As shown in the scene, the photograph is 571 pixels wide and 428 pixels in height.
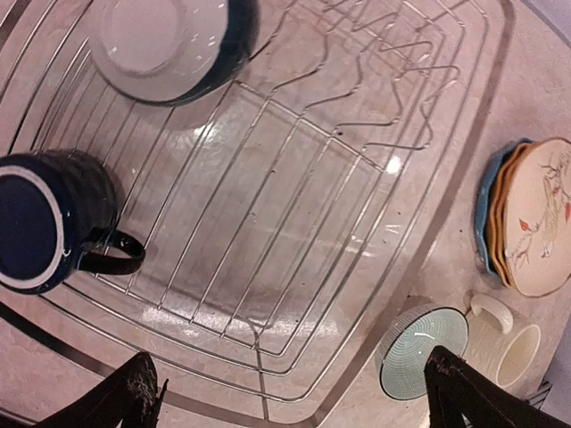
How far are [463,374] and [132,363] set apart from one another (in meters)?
0.098

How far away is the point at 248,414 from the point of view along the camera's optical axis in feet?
1.002

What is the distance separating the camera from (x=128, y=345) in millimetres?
264

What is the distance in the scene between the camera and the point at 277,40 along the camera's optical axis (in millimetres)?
254

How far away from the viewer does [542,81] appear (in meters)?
0.340

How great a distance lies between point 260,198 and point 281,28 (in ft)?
0.517

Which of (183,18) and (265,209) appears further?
(265,209)

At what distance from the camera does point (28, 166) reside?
0.419 ft

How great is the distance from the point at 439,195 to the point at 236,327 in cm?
25.0

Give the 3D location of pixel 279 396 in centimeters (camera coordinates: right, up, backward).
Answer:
(-0.7, -20.0, -30.9)

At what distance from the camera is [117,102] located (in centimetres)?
23.1

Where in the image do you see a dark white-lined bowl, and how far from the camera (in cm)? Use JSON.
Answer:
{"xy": [169, 44], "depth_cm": 14.1}

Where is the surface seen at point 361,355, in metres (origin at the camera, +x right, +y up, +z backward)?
(0.085, -0.158, -0.324)

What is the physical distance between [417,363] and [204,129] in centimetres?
31.5

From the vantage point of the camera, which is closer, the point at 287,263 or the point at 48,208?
the point at 48,208

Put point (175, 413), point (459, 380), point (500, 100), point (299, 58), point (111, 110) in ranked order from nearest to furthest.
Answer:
point (459, 380) < point (111, 110) < point (299, 58) < point (175, 413) < point (500, 100)

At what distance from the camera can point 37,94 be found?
20.9 cm

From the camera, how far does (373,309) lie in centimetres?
31.6
